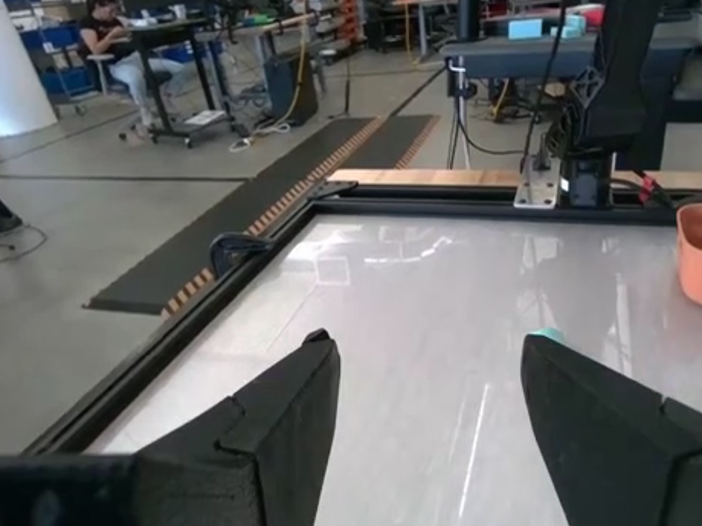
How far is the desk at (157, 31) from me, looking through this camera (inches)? It's roughly 143.1 inches from the lens.
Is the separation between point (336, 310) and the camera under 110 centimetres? yes
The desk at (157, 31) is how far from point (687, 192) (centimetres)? Roughly 388.5 centimetres.
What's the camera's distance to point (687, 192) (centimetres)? 55.5 centimetres from the camera.
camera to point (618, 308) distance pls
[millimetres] Maybe 428 millimetres.
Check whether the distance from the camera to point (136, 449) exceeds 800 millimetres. no
